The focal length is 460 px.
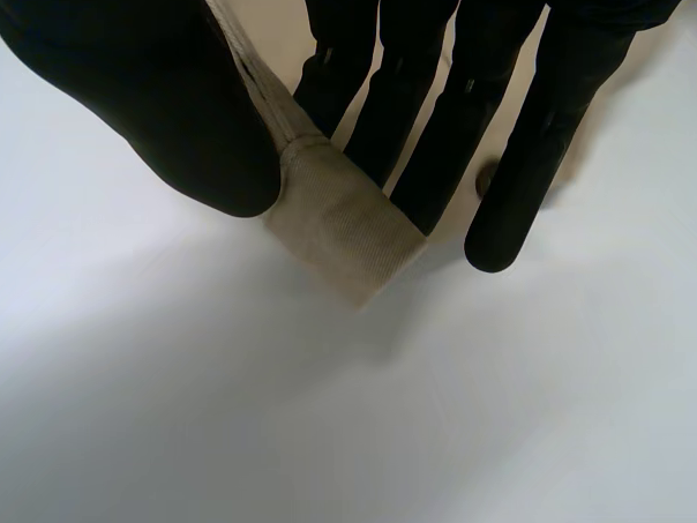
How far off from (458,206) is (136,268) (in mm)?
155

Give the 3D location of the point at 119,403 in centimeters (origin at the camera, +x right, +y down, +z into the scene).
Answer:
(-7.9, 4.9, 15.6)

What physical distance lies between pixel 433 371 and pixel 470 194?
9.7 cm

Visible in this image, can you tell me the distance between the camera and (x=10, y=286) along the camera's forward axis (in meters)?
0.158

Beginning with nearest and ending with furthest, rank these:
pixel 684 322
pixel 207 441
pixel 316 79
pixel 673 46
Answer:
pixel 316 79 < pixel 207 441 < pixel 684 322 < pixel 673 46

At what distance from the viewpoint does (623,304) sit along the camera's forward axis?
0.269m

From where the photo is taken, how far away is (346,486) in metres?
0.169

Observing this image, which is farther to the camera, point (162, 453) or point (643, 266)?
point (643, 266)

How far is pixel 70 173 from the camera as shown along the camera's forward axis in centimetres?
17.7

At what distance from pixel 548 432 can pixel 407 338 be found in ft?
0.265

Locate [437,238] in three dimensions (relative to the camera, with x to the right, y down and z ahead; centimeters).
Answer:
(4.5, -1.2, 22.9)

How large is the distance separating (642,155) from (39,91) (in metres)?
0.401

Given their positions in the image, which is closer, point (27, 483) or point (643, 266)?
point (27, 483)

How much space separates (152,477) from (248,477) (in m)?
0.032

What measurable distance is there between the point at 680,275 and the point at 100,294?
0.346m

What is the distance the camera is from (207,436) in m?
0.161

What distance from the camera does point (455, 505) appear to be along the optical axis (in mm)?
181

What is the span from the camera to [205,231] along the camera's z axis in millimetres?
184

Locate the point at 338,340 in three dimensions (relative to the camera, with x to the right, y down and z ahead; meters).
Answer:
(-0.004, 0.032, 0.189)

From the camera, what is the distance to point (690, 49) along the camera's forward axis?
1.414 feet

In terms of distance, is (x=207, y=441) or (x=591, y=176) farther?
(x=591, y=176)

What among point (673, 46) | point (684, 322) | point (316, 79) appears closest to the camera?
point (316, 79)

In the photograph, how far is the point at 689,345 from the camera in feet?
0.906
